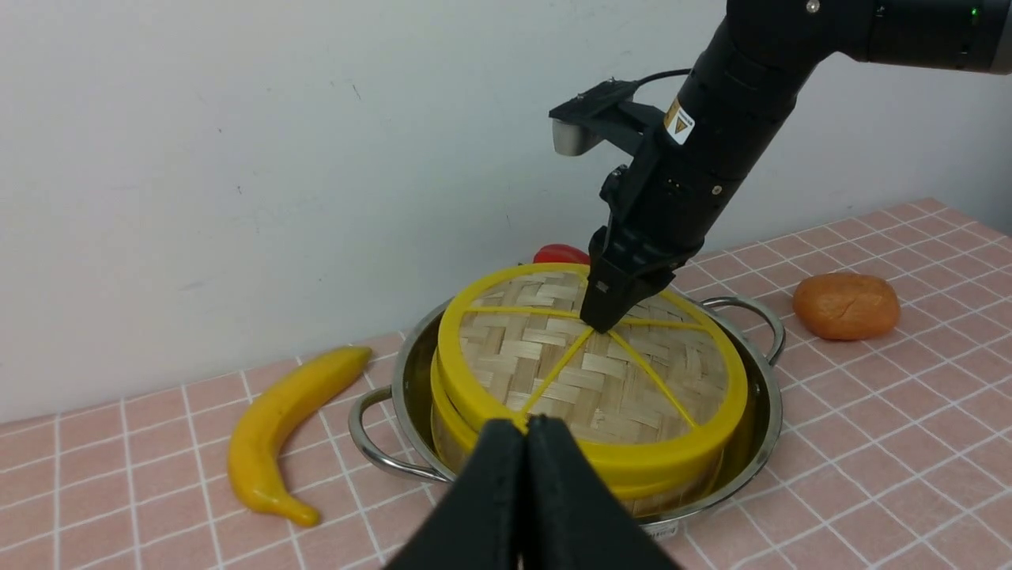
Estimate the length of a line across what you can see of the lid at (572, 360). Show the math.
Real size ≈ 21.2 cm
Endpoints: (444, 313), (737, 422)
Apparent size = √((737 − 444)² + (422 − 313)²) = 313 px
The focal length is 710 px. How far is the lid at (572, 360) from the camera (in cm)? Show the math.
Distance from the camera = focal length × real size / apparent size = 710 × 21.2 / 313 = 48.1 cm
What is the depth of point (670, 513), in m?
0.421
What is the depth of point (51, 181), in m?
0.484
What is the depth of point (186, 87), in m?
0.487
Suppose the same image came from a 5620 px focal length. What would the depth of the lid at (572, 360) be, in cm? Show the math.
Distance from the camera = focal length × real size / apparent size = 5620 × 21.2 / 313 = 380.7 cm
